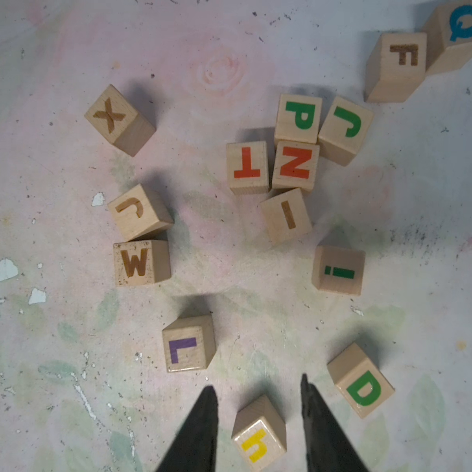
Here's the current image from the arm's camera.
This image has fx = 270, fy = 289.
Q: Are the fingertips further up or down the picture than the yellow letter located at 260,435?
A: up
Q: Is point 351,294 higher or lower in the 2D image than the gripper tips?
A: higher
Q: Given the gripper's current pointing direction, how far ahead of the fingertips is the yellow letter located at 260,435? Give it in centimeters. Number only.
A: 4.8
